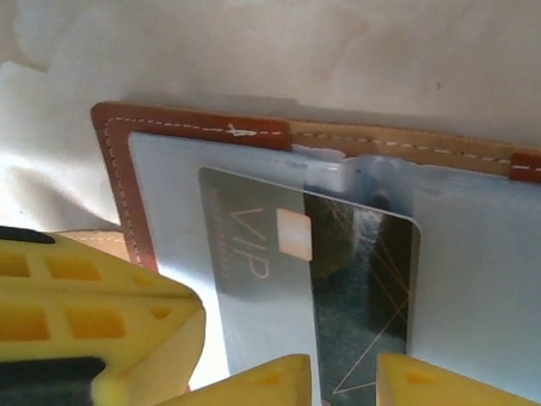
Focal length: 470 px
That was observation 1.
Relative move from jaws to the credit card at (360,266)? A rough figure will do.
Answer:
0 centimetres right, 2 centimetres up and 1 centimetre forward in the gripper frame.
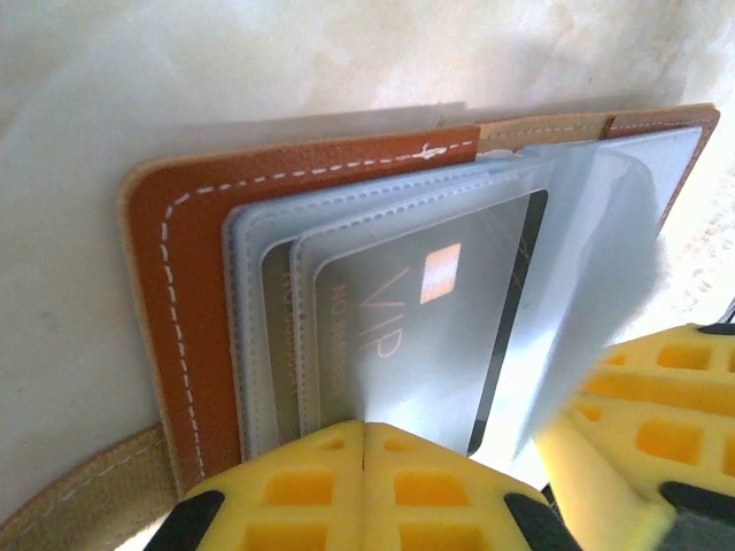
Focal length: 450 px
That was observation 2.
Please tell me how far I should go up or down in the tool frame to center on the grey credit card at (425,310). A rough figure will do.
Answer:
Offset is 3 centimetres up.
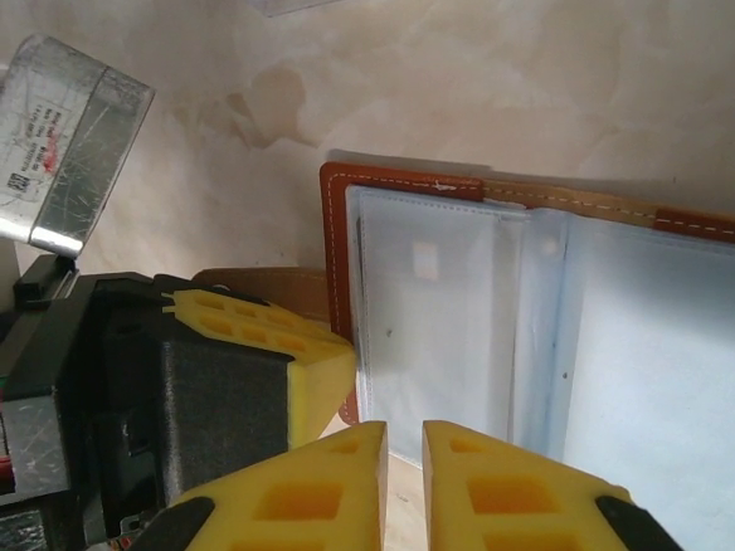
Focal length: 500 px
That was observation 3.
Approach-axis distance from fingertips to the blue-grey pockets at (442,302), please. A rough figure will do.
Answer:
I'd say 6 centimetres.
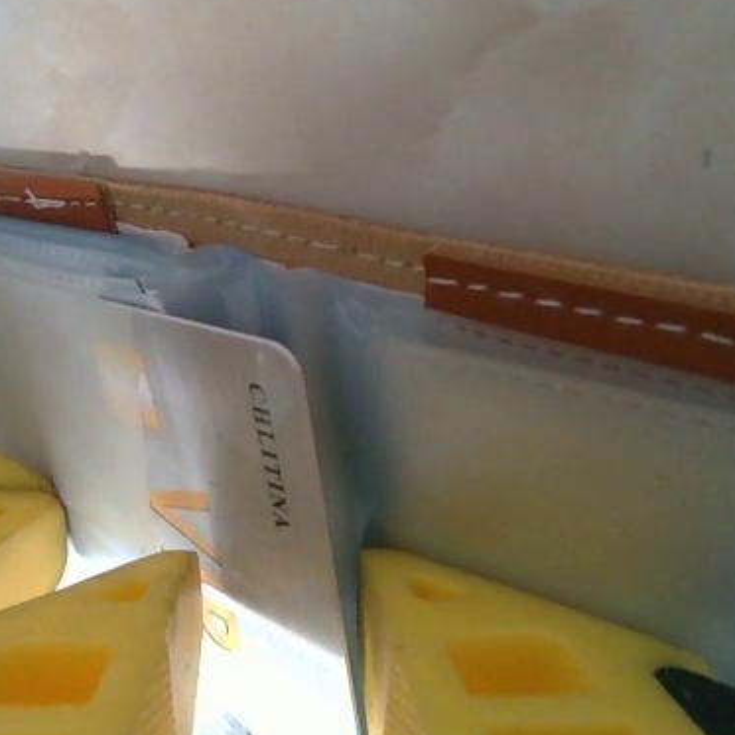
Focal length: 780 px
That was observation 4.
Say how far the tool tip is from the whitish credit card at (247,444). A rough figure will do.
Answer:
I estimate 2 centimetres.
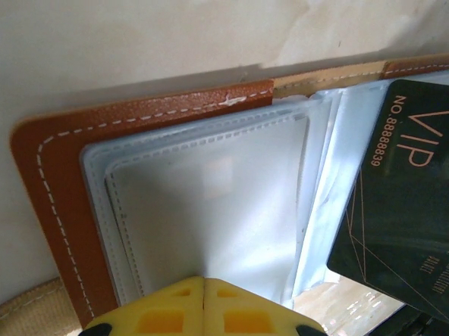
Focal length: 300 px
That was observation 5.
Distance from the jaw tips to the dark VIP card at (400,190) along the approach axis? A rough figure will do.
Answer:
2 centimetres ahead.
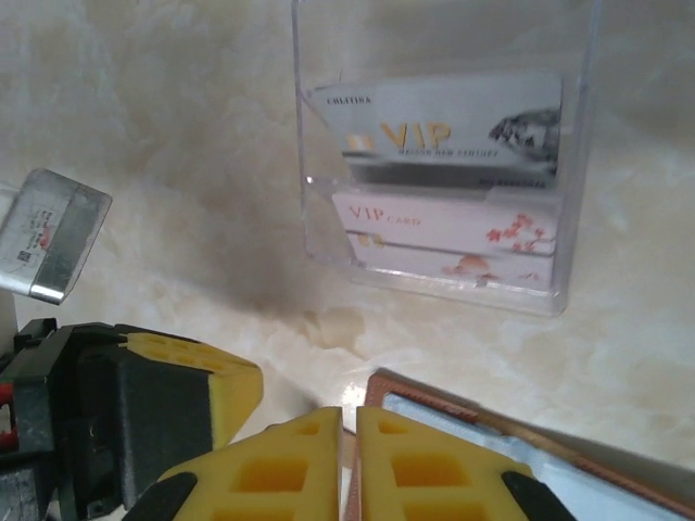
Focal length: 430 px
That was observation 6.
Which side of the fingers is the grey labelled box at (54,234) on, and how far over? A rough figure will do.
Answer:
It comes to 10 centimetres left.
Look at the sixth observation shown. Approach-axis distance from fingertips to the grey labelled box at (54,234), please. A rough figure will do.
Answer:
Estimated 6 centimetres.
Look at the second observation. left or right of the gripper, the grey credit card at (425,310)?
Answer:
My answer: right.
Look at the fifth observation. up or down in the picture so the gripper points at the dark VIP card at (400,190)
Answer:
Up.
